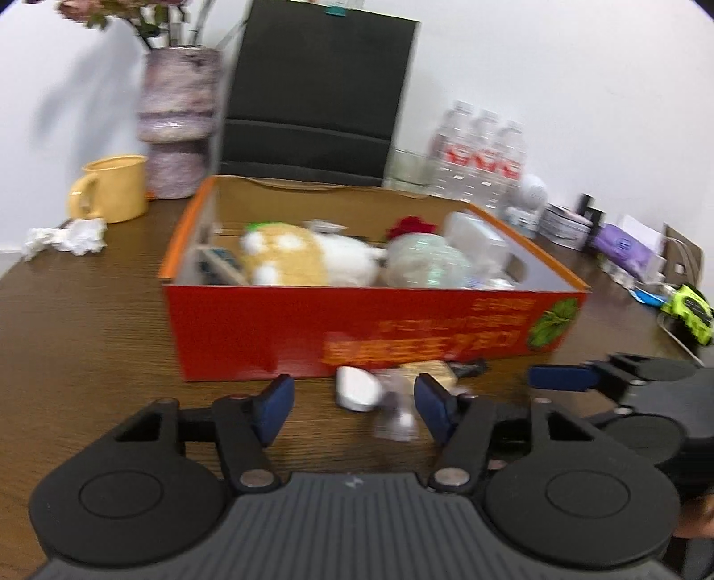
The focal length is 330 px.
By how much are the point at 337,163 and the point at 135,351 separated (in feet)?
1.250

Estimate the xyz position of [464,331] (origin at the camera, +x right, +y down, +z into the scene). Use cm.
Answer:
(7.4, 2.2, 21.9)

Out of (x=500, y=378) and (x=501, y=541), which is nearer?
(x=501, y=541)

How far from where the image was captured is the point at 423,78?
50.4 centimetres

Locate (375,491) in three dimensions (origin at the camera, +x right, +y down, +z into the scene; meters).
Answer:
(0.004, 0.036, 0.055)

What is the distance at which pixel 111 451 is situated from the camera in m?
0.056

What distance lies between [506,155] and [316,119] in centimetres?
37.4

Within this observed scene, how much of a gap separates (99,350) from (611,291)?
73.1cm

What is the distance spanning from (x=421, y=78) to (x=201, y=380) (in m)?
0.592

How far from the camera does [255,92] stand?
38.5 centimetres

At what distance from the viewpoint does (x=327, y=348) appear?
0.192 meters

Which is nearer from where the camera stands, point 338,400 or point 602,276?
point 338,400

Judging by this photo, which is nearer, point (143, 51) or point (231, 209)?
point (231, 209)

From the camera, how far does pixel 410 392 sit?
0.649 ft

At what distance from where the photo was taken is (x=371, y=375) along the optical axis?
0.677 feet

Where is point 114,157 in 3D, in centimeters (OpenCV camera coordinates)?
(-35.5, -20.7, 36.1)

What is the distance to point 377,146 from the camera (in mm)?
457

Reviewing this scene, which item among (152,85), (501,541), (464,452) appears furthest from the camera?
(152,85)

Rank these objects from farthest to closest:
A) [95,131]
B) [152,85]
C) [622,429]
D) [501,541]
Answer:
[95,131]
[152,85]
[622,429]
[501,541]

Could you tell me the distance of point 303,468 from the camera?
0.504 ft

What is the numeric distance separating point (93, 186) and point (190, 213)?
24.2 cm

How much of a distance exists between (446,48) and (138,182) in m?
0.561

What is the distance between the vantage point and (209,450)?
5.80 inches
